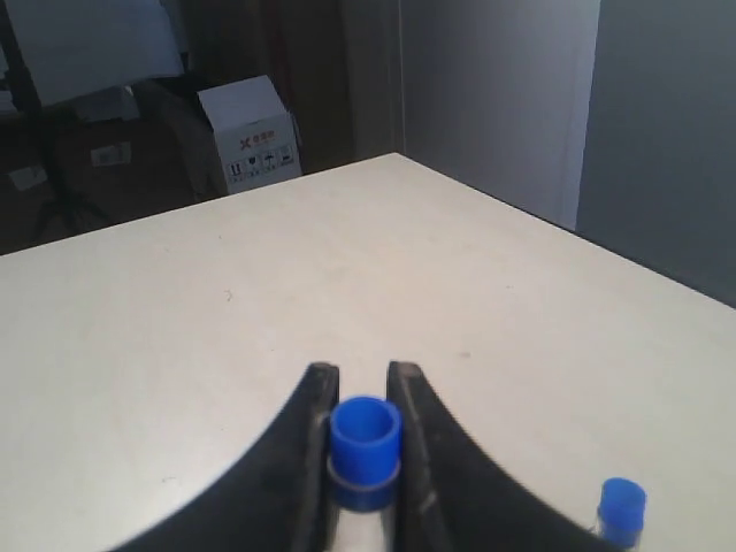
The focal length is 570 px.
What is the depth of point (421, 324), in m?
0.429
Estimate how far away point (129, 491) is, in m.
0.315
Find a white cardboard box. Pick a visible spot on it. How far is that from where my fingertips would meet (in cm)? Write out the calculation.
Where the fingertips would meet: pixel (363, 401), depth ≈ 12.0 cm
White cardboard box: pixel (247, 127), depth ≈ 140.0 cm
Ahead = object depth − fingertip depth = 140.0 − 12.0 = 128.0 cm
Right of the fingertips ≈ -29.2 cm
Down from the fingertips ≈ -33.7 cm
Straight-line distance = √(ahead² + right² + down²) = √(128.0² + (-29.2)² + (-33.7)²) = 135.5 cm
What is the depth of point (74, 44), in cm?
144.0
